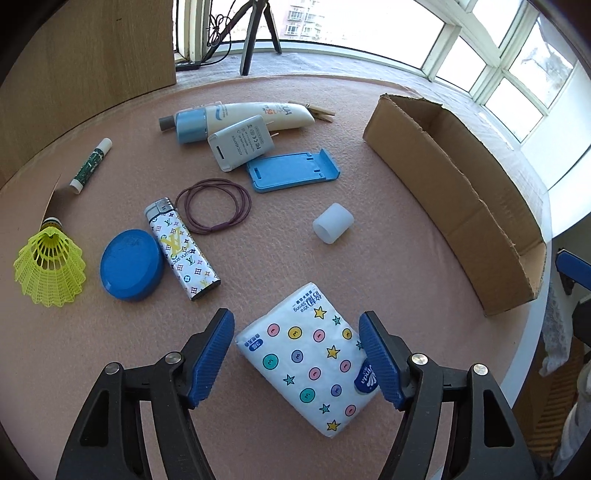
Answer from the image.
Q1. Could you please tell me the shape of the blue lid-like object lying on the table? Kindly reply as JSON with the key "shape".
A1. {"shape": "round"}

Q2. Compare the depth of point column 453, row 251 and the white tissue pack at column 308, row 366. Which is farther?
A2. point column 453, row 251

Q3. What's the range from the camera to the patterned lighter at column 183, row 249, in metres? Number only.
A3. 0.135

Q4. Camera distance of point column 167, row 342, in metres? Number only.
A4. 0.117

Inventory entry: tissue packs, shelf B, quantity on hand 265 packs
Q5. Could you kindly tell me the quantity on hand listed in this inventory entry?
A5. 265 packs

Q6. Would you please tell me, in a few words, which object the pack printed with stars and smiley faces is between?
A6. The two gripper fingers

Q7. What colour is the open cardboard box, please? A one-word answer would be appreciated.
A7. Brown

Q8. What's the 3D distance the patterned lighter at column 183, row 249 to the white tissue pack at column 308, row 366, in metres? Number only.
A8. 0.104

